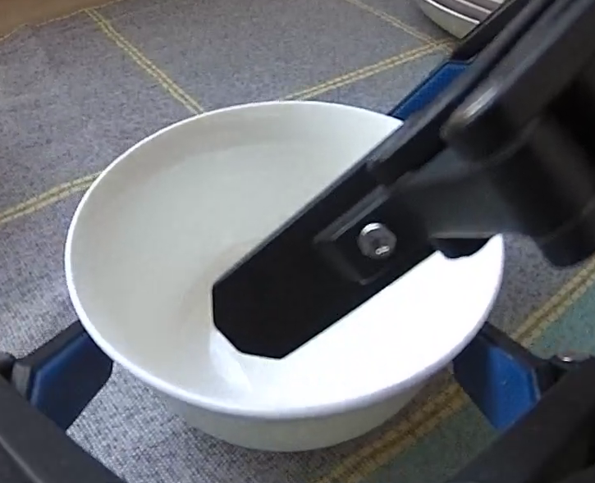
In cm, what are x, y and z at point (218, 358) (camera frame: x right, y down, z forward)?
(-2.1, 3.2, 16.1)

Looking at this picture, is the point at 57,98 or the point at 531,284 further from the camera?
the point at 57,98

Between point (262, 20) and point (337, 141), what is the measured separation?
0.646 ft

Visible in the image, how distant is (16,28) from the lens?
330 mm

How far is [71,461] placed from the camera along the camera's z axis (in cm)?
7.0

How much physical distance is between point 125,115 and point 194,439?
166mm

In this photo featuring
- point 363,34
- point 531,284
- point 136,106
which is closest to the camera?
point 531,284

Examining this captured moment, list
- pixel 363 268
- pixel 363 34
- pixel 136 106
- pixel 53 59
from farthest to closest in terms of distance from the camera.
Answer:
1. pixel 363 34
2. pixel 53 59
3. pixel 136 106
4. pixel 363 268

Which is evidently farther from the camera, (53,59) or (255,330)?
(53,59)

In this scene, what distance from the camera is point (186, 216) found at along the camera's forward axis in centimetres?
17.5

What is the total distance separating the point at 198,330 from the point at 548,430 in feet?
0.35

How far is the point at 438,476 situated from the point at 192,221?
0.10 m

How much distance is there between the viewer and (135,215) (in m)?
0.17

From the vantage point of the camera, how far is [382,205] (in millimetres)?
82

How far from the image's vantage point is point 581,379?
0.09m

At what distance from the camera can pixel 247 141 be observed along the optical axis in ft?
0.61

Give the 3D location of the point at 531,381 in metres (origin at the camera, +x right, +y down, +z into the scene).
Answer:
(0.043, 0.027, 0.106)

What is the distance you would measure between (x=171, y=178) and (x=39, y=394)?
0.09 metres

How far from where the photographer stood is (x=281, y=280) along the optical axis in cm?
9.8

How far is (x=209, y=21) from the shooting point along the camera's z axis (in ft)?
1.13

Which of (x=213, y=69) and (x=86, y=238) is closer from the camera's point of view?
(x=86, y=238)

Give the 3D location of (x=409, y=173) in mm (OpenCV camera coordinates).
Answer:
(15, -9, 78)

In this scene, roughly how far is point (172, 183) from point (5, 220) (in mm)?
93
